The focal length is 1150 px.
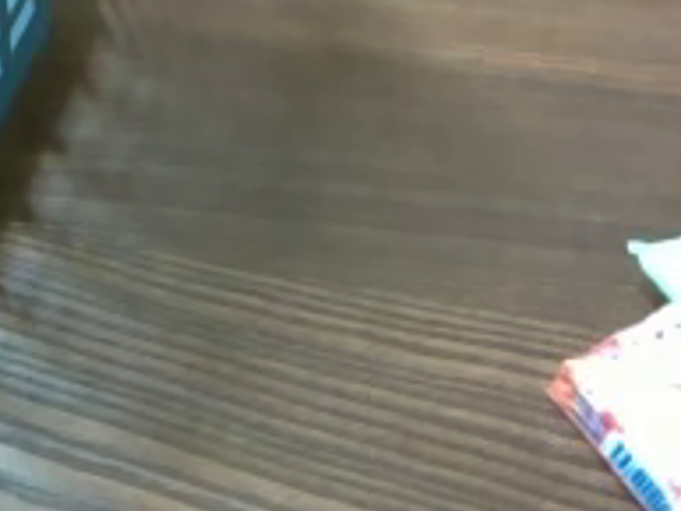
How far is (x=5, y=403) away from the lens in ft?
1.402

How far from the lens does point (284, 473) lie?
0.419 m

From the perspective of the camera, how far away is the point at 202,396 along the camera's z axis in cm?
43.4

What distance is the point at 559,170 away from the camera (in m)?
0.498

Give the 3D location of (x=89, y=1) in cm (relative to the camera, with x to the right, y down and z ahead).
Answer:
(-12.1, -12.4, 54.4)

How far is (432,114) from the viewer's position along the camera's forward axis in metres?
0.512

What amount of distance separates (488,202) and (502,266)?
3.1 centimetres

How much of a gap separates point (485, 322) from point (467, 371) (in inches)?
0.88

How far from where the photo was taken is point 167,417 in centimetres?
42.8

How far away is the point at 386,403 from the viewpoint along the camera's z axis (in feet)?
1.433

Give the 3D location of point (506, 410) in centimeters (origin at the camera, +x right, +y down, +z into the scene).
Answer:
(5.5, 5.5, 43.9)

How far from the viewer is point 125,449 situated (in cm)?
42.0

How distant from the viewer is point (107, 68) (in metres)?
0.521

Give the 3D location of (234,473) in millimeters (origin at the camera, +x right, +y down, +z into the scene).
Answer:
(-39, 79, 418)
